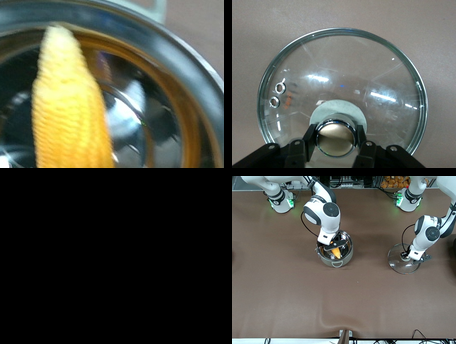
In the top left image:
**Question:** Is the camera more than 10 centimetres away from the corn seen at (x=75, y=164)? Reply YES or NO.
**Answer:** YES.

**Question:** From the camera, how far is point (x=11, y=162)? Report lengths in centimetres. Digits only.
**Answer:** 27.2

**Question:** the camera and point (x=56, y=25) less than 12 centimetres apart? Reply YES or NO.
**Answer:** NO.

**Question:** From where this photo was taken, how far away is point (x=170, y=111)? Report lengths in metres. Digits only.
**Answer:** 0.230

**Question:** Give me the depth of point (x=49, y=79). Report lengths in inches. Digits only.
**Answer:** 7.7

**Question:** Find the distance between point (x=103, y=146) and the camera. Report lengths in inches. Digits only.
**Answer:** 8.6

